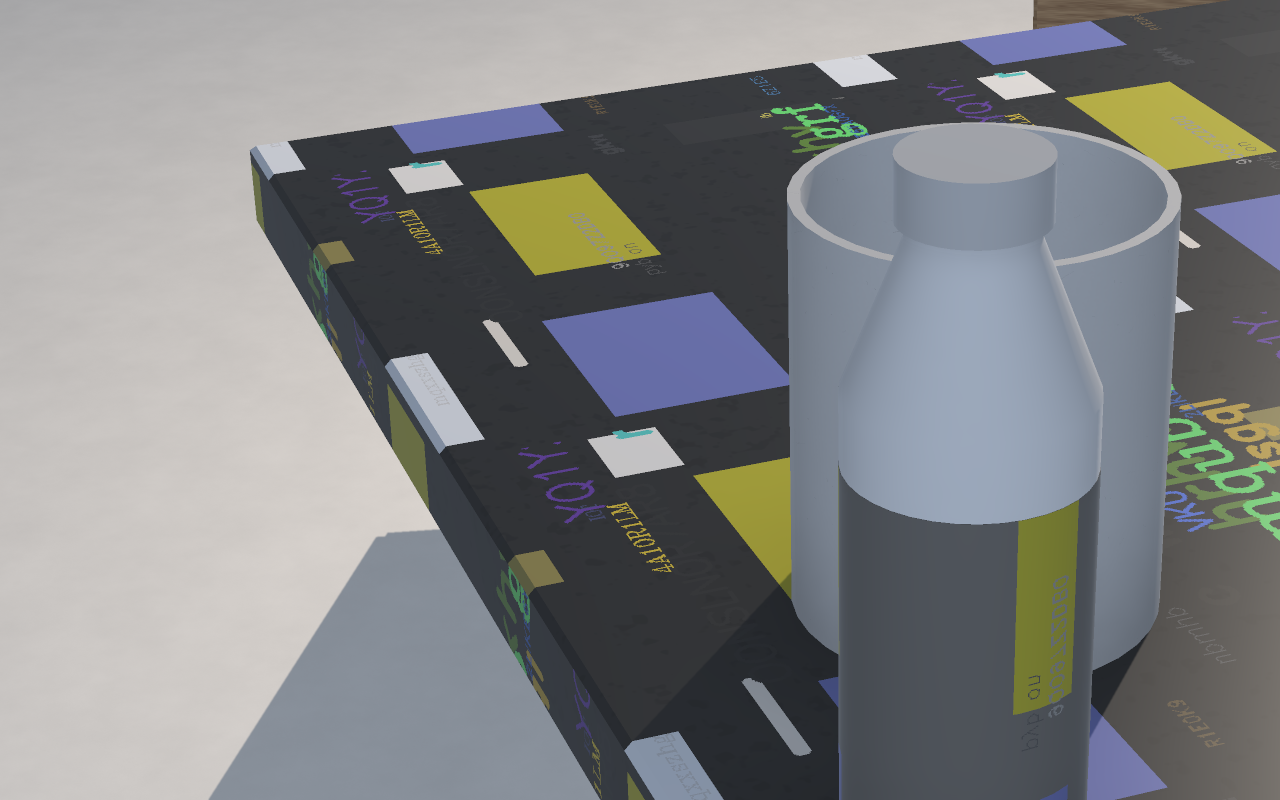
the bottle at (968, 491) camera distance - 527 mm
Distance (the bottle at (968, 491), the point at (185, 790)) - 1371 mm
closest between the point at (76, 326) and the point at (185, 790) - the point at (185, 790)
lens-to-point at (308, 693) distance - 1931 mm
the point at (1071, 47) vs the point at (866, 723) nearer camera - the point at (866, 723)
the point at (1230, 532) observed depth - 715 mm
